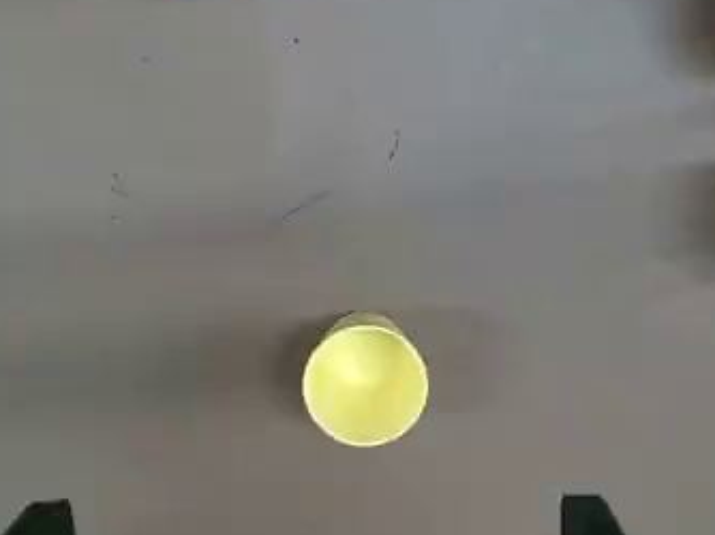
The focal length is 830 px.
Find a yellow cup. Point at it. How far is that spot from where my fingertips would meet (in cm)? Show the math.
Where the fingertips would meet: pixel (325, 501), depth ≈ 15.6 cm
Yellow cup: pixel (367, 379), depth ≈ 53.4 cm
Forward = object depth − fingertip depth = 53.4 − 15.6 = 37.8 cm
Right of the fingertips ≈ 0.6 cm
Down from the fingertips ≈ 5.4 cm
Distance = √(forward² + right² + down²) = √(37.8² + 0.6² + 5.4²) = 38.2 cm
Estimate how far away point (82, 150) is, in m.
0.57
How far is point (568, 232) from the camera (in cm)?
57.8
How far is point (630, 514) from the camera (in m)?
0.60
